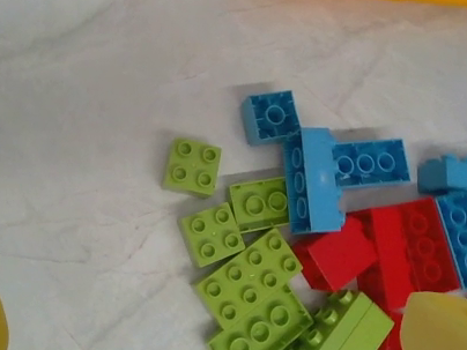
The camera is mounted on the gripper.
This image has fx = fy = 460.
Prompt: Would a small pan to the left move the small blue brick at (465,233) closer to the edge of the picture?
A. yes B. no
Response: A. yes

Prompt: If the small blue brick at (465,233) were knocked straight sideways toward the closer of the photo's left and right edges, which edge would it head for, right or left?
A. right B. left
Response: A. right

